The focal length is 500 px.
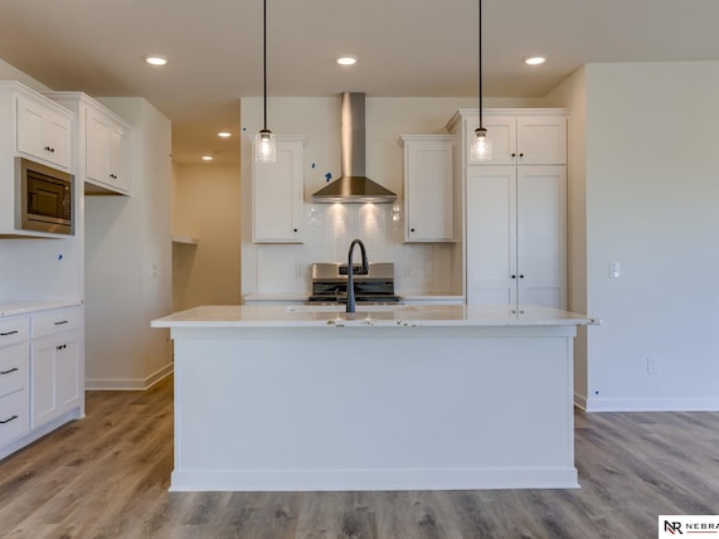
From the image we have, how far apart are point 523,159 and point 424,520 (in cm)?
302

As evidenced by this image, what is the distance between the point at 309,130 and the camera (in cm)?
474

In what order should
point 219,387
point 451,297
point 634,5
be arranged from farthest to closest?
point 451,297 → point 634,5 → point 219,387

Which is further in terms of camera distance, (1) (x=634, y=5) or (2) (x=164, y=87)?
(2) (x=164, y=87)

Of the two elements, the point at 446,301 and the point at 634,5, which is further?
the point at 446,301

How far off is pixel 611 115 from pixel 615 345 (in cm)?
179

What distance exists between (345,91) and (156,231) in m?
2.29

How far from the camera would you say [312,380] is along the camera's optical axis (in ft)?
8.20

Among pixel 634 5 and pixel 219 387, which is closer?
pixel 219 387

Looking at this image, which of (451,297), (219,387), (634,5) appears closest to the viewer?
(219,387)

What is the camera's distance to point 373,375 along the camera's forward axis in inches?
98.9

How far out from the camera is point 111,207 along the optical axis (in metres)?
4.54

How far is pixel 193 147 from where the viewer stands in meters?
6.51

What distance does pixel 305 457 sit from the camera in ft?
8.18

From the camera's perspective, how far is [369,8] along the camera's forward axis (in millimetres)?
3042

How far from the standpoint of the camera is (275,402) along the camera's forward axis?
2486 mm

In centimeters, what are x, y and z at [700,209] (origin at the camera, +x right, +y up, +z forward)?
(263, 46, 396)

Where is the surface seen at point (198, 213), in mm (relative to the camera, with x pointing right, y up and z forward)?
(-2413, 838, 7477)

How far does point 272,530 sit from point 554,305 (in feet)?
9.93

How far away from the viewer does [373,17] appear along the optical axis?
3.16m

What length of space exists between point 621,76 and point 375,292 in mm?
2634

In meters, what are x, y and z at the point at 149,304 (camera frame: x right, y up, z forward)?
(-1.98, -0.33, 4.69)

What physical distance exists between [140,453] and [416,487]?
1677 millimetres
